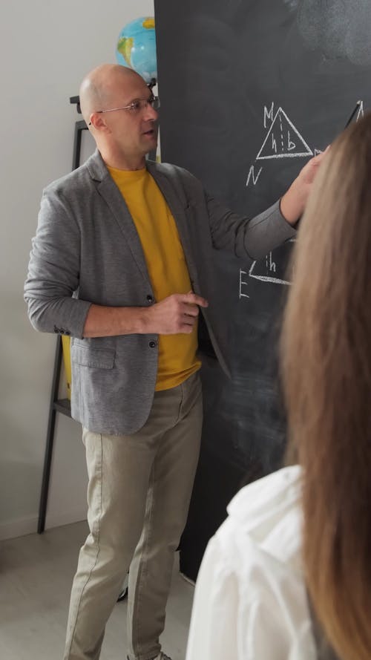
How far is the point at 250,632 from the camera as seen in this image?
721 millimetres

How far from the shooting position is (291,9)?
203 cm

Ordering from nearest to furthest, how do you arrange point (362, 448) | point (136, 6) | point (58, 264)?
point (362, 448), point (58, 264), point (136, 6)

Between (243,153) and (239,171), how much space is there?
0.20ft

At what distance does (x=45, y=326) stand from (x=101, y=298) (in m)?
0.16

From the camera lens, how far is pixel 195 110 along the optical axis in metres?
2.46

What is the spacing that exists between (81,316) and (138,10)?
1.97 meters

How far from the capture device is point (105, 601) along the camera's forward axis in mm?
2086

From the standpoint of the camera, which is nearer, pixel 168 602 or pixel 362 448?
pixel 362 448

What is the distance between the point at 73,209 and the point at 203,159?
24.2 inches

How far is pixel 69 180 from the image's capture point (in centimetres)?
207

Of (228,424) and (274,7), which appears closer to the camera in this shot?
(274,7)

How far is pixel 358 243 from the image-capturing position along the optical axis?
2.20 feet

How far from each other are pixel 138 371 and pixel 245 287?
511 millimetres

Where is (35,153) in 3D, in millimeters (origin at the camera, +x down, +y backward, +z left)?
(-725, -3178, 614)

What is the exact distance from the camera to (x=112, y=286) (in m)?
2.03

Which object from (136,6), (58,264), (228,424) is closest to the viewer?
(58,264)

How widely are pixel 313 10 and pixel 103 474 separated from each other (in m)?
1.31

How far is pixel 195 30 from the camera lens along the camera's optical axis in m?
2.40

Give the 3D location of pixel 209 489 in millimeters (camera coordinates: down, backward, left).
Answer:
(554, -2688, -84)

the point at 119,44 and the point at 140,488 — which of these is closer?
the point at 140,488

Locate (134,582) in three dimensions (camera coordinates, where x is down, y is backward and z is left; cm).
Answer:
(73, -225, 15)

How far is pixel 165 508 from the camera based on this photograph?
7.32 feet
